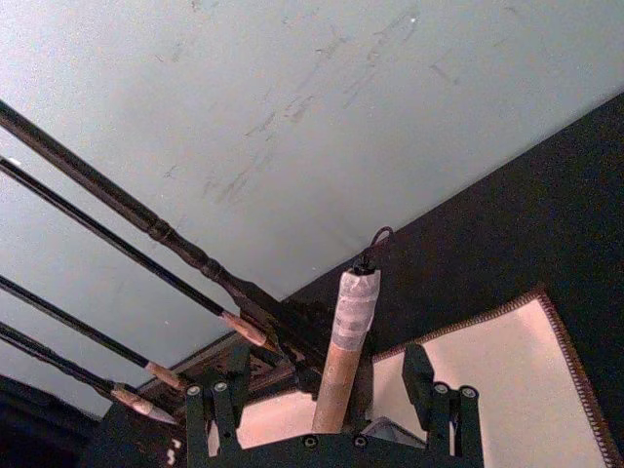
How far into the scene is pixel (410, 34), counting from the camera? approx. 11.9 inches
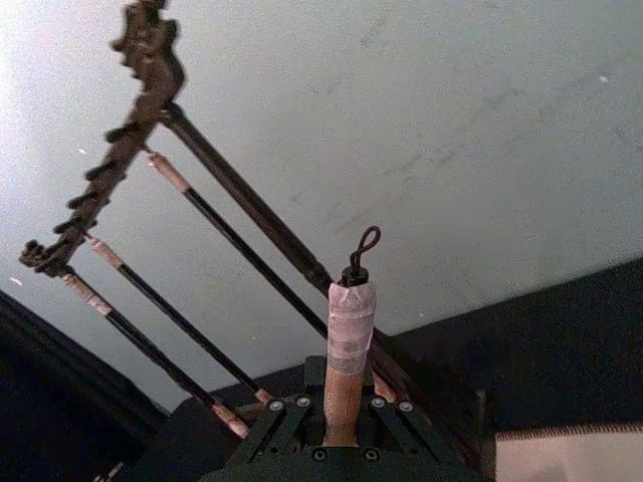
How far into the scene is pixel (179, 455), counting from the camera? approx. 28.4 inches
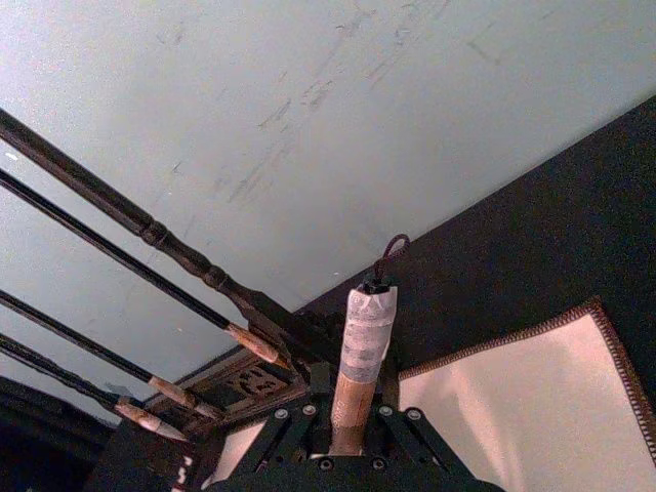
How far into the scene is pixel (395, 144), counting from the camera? approx. 13.9 inches
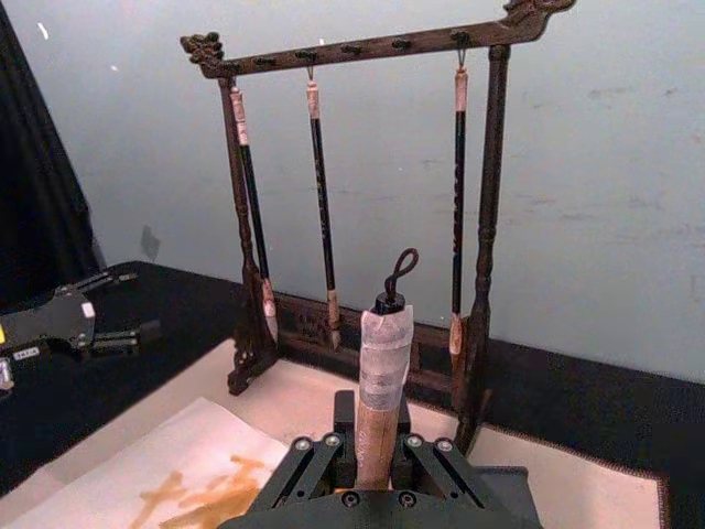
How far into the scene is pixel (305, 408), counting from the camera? approx. 18.3 inches
